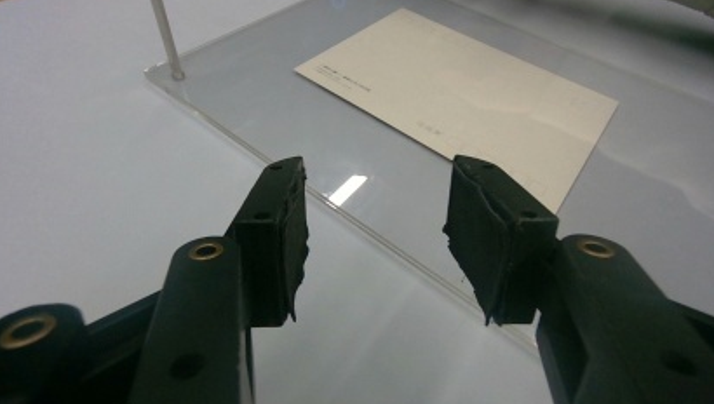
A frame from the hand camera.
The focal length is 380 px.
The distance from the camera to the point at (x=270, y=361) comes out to 5.5 inches.
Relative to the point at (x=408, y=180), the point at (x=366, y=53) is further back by 3.0 inches.
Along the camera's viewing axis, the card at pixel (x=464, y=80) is 10.6 inches out.
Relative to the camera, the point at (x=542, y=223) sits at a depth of 3.0 inches.
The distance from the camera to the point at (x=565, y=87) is 10.8 inches.
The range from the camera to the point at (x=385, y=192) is 7.8 inches.
